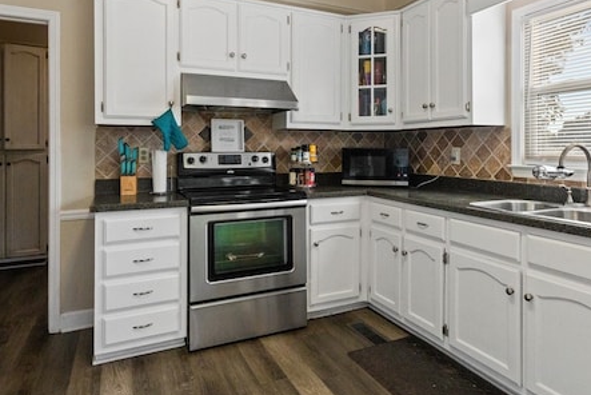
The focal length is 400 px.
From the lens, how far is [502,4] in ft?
8.14

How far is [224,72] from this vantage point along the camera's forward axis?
110 inches

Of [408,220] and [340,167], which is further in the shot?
[340,167]

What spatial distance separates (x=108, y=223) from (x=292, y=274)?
117cm

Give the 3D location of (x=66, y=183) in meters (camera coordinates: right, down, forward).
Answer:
(-1.52, -0.10, 2.73)

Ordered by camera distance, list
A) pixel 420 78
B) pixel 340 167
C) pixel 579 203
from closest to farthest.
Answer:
pixel 579 203 → pixel 420 78 → pixel 340 167

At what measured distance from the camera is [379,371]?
2.23m

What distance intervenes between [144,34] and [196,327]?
6.13 ft

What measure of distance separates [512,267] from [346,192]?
3.99 feet

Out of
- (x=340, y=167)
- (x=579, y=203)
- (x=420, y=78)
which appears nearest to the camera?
(x=579, y=203)

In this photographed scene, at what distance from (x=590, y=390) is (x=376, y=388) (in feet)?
2.98

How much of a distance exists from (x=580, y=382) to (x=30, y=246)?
4662 millimetres

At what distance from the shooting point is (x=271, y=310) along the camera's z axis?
2.67 metres

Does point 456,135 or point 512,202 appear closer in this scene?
point 512,202

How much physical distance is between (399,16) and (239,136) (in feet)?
5.11

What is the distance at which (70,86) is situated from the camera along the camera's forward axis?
8.81ft

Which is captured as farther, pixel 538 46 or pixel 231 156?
pixel 231 156

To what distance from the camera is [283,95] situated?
2.82 meters

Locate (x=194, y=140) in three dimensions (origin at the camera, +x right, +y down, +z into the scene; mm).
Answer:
(-758, -432, 3018)

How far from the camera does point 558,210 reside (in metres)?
2.10

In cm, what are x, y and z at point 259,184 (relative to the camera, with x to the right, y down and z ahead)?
(-28, -11, 314)

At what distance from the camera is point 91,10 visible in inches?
106

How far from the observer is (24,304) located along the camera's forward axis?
3.27 metres
